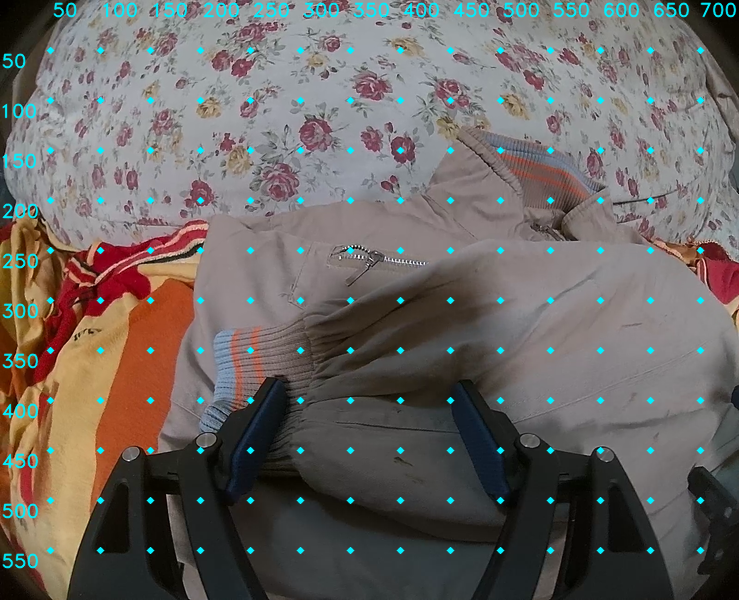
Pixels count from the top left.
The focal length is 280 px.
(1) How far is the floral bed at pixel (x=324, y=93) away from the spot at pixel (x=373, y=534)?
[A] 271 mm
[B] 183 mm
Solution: A
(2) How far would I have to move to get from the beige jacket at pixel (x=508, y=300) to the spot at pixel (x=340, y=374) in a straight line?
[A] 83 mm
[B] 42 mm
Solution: A
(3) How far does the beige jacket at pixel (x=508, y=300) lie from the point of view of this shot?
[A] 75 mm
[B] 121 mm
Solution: B
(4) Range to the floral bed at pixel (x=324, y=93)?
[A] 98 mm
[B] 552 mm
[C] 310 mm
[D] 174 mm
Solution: D
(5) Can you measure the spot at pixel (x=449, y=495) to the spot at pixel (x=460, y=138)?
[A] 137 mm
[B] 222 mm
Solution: B
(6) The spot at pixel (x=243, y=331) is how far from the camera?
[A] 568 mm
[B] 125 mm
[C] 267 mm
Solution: B
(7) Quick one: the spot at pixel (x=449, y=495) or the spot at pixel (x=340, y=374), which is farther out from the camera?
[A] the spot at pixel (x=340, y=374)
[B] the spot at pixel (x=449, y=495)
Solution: A
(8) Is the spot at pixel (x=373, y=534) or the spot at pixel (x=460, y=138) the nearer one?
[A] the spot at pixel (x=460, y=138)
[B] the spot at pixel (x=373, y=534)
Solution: B
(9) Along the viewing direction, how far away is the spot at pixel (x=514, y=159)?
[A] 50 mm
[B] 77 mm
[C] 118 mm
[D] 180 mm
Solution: D
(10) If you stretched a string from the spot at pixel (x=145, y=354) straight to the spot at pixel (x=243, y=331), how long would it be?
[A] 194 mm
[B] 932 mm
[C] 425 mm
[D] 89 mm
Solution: D
